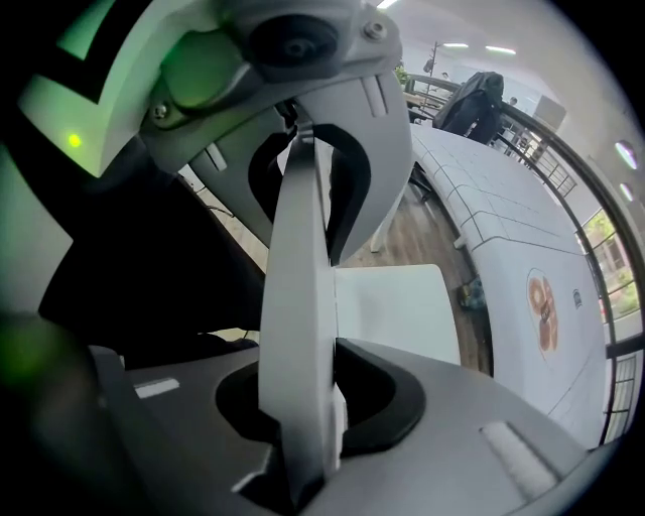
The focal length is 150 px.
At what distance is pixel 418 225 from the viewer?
1077mm

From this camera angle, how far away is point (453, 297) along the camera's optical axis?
81.8 centimetres

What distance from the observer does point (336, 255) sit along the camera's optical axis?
10.1cm

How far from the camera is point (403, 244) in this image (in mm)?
1008

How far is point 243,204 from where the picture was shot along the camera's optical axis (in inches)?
2.70

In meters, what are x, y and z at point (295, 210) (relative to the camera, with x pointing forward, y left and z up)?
(0.074, 0.013, 0.026)

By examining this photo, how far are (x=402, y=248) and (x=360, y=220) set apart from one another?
1.065m

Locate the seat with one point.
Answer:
(398, 307)

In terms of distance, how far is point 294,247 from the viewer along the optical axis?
0.063 m

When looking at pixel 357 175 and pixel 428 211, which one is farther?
pixel 428 211

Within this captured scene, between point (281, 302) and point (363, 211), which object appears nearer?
point (281, 302)

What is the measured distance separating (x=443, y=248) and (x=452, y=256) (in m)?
0.087

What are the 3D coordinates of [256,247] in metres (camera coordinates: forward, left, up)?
(1.096, 0.500, 0.103)

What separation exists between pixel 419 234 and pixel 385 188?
1.218 m

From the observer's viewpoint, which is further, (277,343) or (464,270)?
(464,270)

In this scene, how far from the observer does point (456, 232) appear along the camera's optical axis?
1027mm

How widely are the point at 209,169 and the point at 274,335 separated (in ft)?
0.243

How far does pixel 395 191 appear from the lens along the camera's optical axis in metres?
0.067
